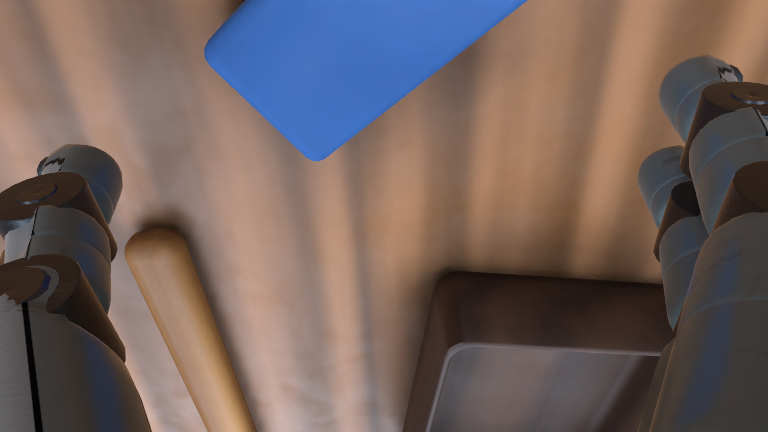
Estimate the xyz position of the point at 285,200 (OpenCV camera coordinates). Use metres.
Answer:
(-0.041, -0.006, 0.210)

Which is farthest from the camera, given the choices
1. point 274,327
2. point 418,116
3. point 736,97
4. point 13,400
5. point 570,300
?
point 274,327

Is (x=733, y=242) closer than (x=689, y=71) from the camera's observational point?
Yes

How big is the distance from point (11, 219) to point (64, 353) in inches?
1.75

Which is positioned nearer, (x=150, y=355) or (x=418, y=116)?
(x=418, y=116)

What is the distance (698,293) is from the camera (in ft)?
0.20

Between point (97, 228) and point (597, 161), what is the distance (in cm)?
17.6

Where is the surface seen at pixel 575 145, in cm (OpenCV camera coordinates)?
(7.5, -2.8, 19.8)

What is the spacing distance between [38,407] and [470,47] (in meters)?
0.16

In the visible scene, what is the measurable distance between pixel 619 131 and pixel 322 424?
0.23m

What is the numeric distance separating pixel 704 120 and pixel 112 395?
109mm

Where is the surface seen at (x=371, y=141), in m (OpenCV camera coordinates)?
(-0.005, -0.029, 0.195)

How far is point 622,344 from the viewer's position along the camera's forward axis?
20.4 centimetres

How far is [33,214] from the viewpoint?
0.323ft

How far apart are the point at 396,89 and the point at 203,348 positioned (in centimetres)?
15.7

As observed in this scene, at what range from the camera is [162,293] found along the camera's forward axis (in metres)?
0.21

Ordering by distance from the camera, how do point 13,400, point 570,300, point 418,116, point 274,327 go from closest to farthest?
point 13,400
point 418,116
point 570,300
point 274,327

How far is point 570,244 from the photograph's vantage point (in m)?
0.23

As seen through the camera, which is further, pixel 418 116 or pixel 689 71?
pixel 418 116

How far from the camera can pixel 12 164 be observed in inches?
7.78

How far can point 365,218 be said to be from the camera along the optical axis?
0.710ft

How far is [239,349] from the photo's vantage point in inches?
10.35

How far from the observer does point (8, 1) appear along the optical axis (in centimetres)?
16.3
